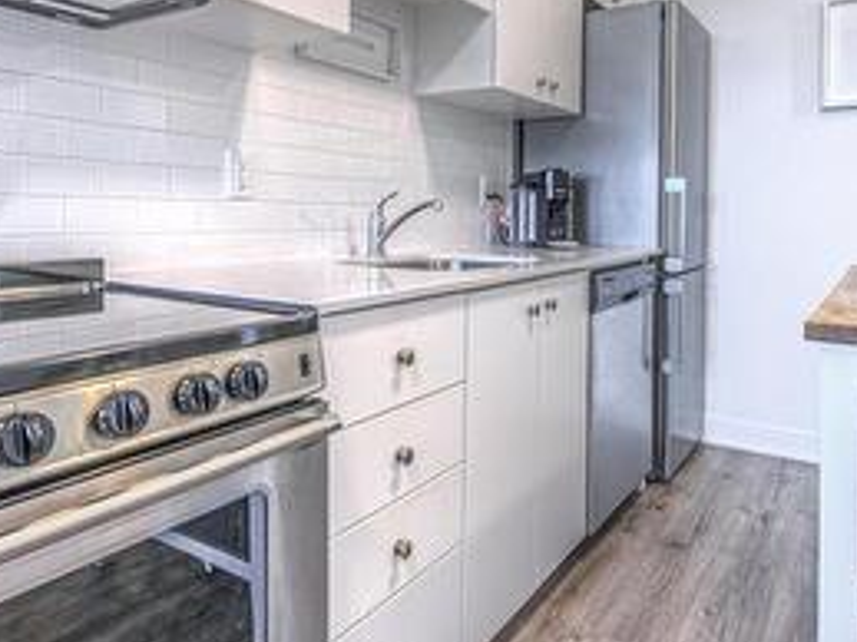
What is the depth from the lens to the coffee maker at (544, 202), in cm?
261.1
